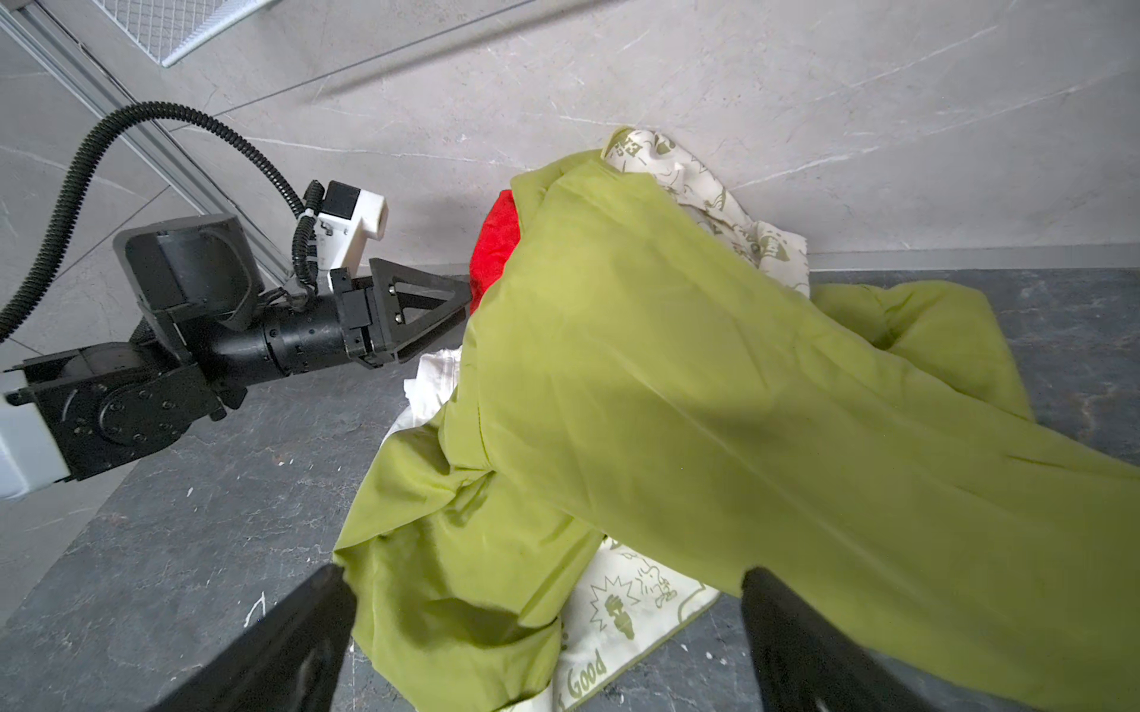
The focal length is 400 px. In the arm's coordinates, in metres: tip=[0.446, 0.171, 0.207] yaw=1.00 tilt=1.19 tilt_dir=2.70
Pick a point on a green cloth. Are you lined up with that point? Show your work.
Green cloth: at (678, 369)
Spot straight below the gripper: (640, 661)
Offset right in the picture ~ 0.050 m
Offset up in the picture ~ 0.107 m
Picture right, in the arm's axes = (cos(yaw), sin(yaw)) = (cos(1.00), sin(1.00)) = (0.540, 0.841)
Picture up, in the arm's axes = (-sin(yaw), cos(yaw)) = (-0.841, 0.540)
Move = offset right * picture right + offset up * picture up = 0.050 * (0.540, 0.841) + 0.107 * (-0.841, 0.540) = (-0.063, 0.100) m
Target = tip + move = (0.446, 0.171) + (-0.063, 0.100) = (0.383, 0.271) m
Distance to move = sqrt((-0.063)**2 + 0.100**2) = 0.118 m
Lined up (within 0.02 m)? 0.118 >= 0.02, so no
